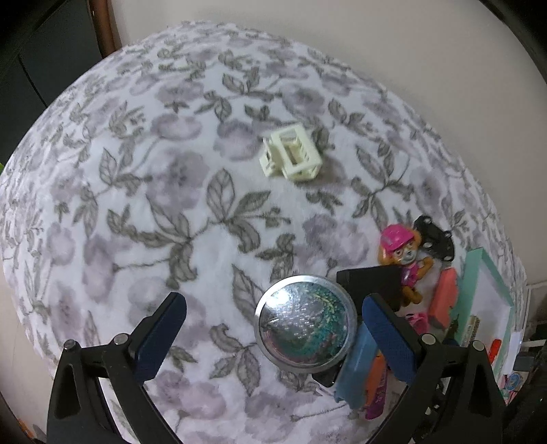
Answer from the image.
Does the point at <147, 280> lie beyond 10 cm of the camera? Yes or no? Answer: yes
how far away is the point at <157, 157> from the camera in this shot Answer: 18.2 cm
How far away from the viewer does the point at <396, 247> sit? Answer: 15.8 cm
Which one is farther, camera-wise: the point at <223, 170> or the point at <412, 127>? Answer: the point at <412, 127>
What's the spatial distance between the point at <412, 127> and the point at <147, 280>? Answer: 41.3 cm
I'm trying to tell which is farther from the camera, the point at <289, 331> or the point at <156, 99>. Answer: the point at <156, 99>
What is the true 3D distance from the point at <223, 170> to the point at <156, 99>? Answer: 16.6 cm
